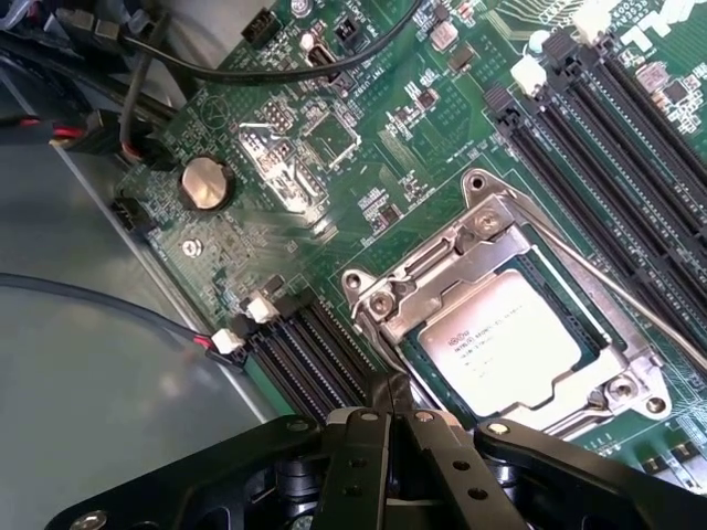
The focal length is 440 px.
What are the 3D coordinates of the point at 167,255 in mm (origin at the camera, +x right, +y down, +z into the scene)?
(-79, -6, 184)

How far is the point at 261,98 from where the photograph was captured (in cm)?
16.2

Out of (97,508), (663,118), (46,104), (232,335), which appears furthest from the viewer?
(46,104)

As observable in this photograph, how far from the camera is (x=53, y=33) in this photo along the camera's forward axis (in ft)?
0.582

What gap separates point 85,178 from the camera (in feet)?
0.594

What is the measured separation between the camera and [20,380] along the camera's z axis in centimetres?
11.4

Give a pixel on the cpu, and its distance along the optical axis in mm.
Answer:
[503, 341], 145 mm

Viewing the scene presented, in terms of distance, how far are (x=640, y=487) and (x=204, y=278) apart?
6.21 inches

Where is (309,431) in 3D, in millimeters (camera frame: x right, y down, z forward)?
(-10, 38, 103)

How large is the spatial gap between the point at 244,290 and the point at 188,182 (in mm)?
48

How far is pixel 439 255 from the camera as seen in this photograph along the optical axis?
147mm

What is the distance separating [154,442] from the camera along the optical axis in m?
0.133

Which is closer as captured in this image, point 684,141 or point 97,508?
point 97,508

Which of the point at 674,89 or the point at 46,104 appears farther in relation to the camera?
the point at 46,104

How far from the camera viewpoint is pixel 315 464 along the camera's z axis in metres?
0.100

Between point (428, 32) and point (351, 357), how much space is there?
0.385ft

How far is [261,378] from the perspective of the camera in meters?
0.179

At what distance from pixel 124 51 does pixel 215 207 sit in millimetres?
59
